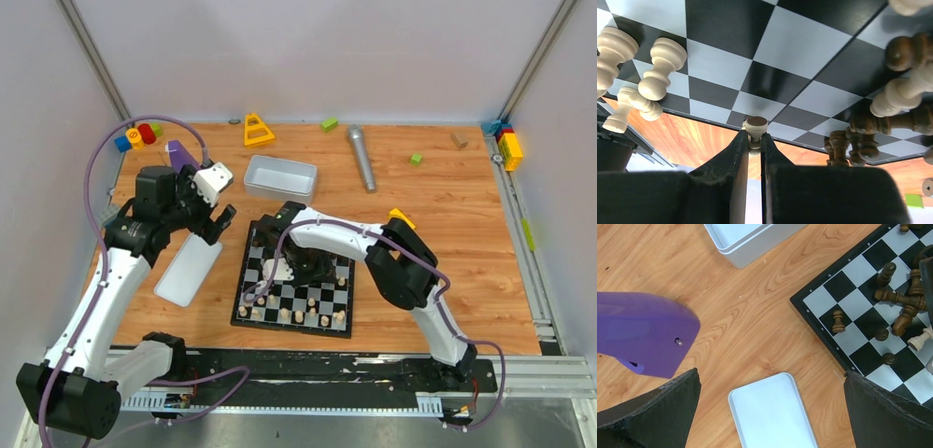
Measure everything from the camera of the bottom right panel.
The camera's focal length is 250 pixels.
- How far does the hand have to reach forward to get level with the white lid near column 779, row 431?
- About 48 mm.
